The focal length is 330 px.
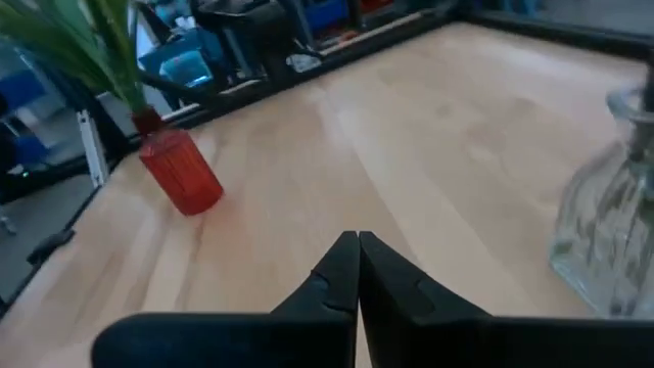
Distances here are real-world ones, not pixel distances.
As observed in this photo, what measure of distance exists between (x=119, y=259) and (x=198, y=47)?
229.6 cm

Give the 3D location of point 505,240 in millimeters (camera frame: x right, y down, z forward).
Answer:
(123, 38, 226)

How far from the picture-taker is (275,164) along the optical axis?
424 millimetres

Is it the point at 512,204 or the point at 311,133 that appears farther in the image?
the point at 311,133

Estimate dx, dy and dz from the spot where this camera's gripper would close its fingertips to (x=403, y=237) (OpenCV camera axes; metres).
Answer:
(0.049, 0.022, 0.149)

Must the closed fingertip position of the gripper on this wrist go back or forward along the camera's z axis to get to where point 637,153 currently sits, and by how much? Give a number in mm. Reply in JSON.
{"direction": "forward", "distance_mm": 25}

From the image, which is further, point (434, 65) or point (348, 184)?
point (434, 65)

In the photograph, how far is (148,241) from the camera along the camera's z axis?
1.230 feet

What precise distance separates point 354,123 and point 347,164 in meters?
0.097

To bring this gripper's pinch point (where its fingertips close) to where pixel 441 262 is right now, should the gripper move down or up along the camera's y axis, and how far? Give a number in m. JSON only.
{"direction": "down", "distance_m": 0.035}

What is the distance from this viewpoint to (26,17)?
0.264 m

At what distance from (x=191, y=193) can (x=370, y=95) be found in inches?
11.56

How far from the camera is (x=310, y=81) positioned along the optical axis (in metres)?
0.655

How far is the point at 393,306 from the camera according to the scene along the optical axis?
6.6 centimetres

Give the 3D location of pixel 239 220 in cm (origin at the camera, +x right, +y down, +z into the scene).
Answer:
(-9.3, 3.7, 35.0)

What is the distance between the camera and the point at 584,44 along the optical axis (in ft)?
1.329

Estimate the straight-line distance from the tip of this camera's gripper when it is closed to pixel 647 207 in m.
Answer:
0.130

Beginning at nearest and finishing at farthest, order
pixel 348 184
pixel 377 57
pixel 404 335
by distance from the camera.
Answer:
1. pixel 404 335
2. pixel 348 184
3. pixel 377 57

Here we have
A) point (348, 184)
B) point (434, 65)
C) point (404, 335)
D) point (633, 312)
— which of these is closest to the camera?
point (404, 335)

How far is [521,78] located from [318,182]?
0.278 meters

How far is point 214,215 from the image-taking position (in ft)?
1.228

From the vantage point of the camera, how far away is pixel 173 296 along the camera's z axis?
0.289m

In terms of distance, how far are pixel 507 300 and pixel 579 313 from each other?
0.114 feet

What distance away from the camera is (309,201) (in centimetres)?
33.7

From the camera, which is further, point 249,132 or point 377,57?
point 377,57

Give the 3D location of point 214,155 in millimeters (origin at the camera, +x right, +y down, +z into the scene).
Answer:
(-176, -47, 513)

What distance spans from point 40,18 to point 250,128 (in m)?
0.310
